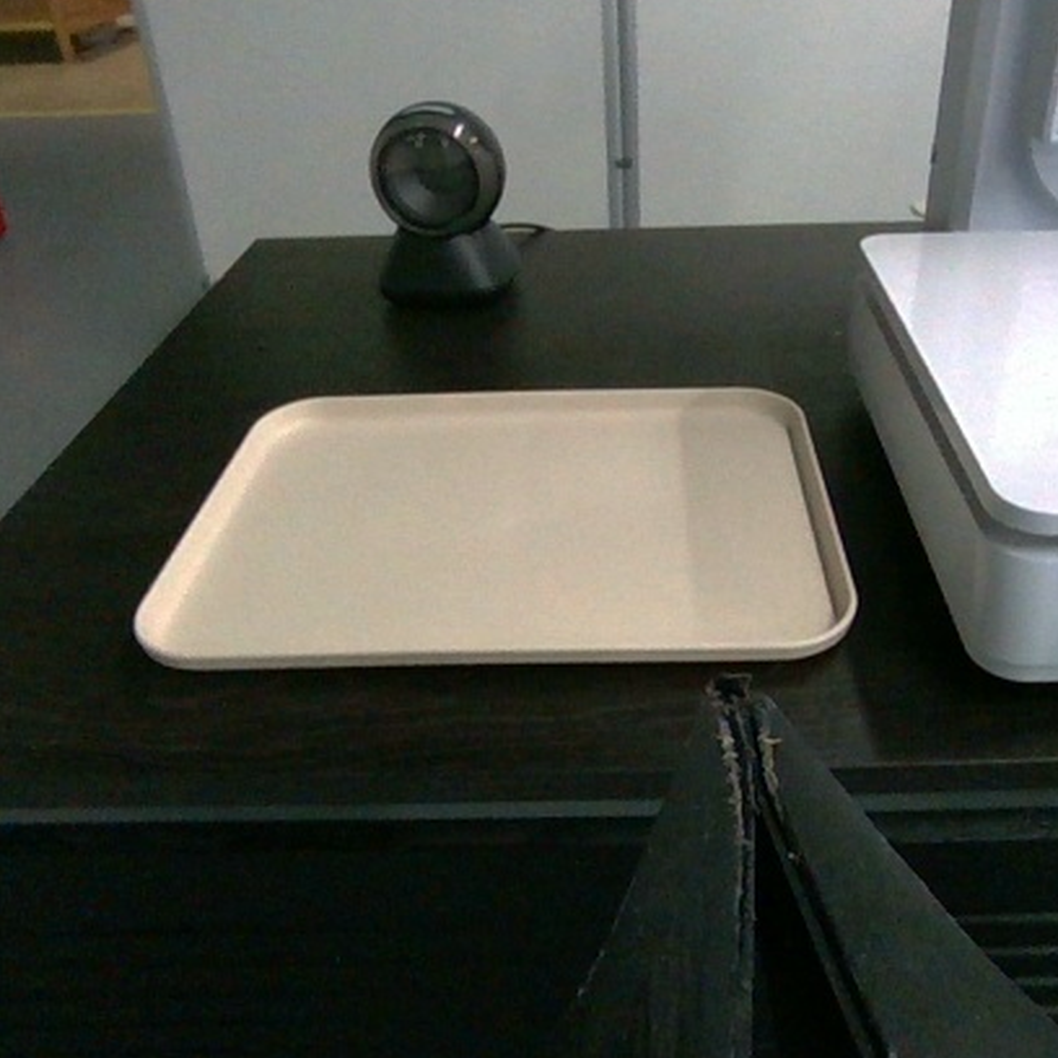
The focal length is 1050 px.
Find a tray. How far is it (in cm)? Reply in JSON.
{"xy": [551, 525], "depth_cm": 50.5}
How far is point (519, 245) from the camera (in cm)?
84.1
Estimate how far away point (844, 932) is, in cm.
6.9
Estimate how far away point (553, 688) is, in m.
0.414
